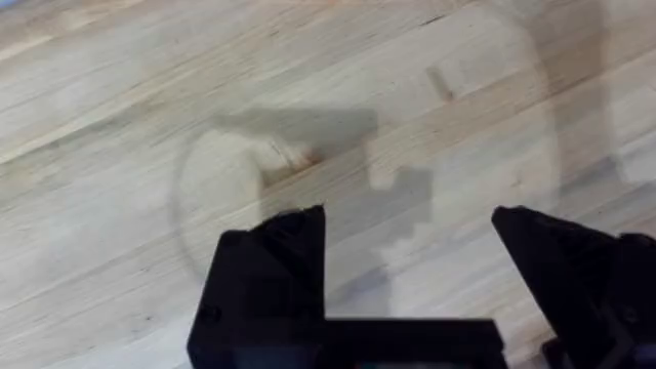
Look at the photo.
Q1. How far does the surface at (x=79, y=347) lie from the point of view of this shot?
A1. 407 mm.

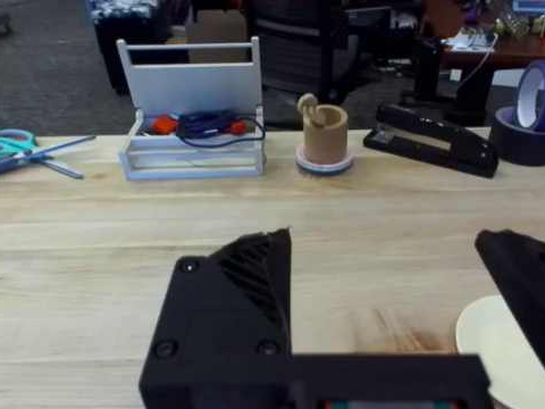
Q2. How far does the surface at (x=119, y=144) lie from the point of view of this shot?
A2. 645 mm.

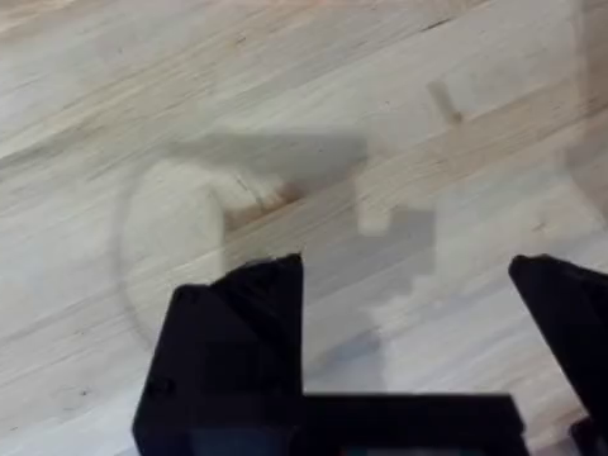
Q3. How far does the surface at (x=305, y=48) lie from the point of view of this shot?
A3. 409 mm.

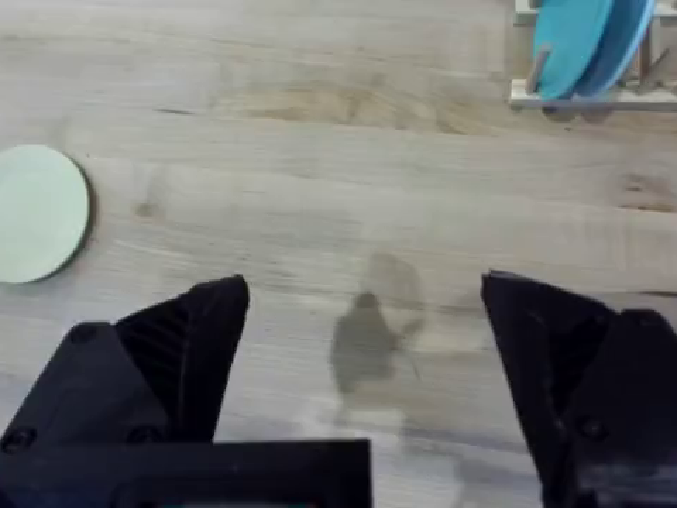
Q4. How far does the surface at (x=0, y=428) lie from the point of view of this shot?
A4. 420 mm.

